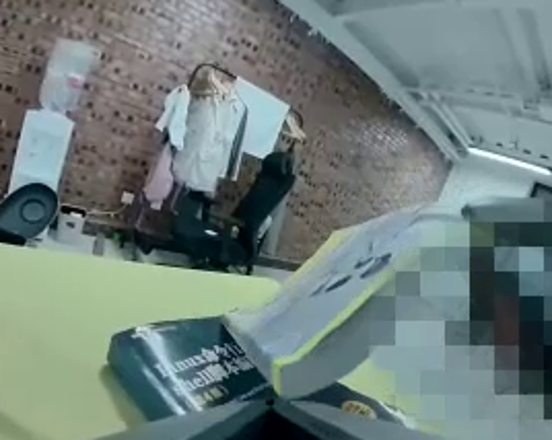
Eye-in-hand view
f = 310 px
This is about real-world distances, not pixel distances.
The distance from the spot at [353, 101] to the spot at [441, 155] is 2.3 meters.
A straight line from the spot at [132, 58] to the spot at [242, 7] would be 1.0 meters long.
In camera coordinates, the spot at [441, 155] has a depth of 4.8 meters.
